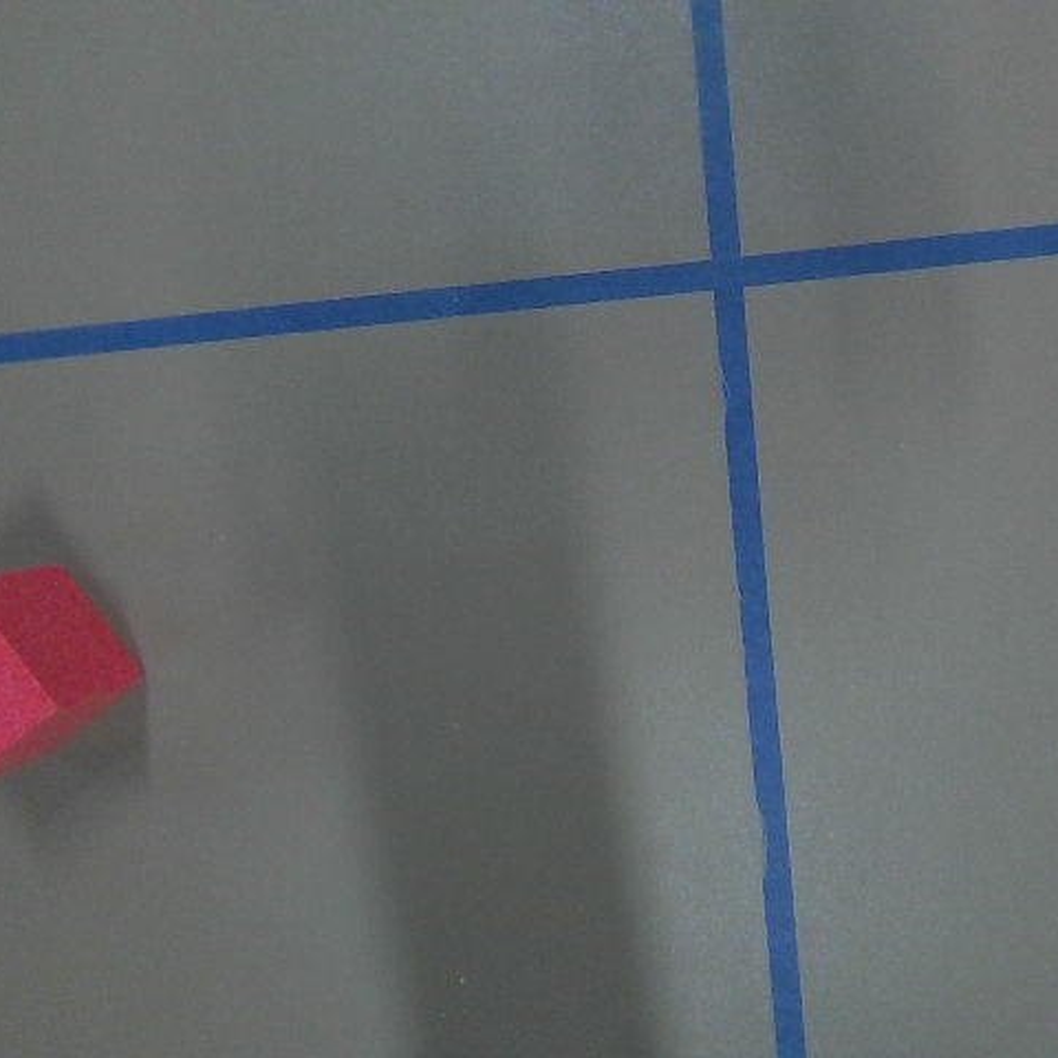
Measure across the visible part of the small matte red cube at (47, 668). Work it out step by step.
Actual size ≈ 6.2 cm
Edge pixels: (47, 567), (47, 752)
Size in the image = 752 − 567 = 185 px
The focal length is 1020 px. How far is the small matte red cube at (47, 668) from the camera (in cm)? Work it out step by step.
Depth = focal length × actual size ÷ size in the image = 1020 × 6.2 ÷ 185 = 34.2 cm
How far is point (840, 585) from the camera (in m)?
0.34
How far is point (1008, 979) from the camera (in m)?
0.35
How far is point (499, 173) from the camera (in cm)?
34.3
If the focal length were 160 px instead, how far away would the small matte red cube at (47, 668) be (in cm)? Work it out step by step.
Depth = focal length × actual size ÷ size in the image = 160 × 6.2 ÷ 185 = 5.4 cm
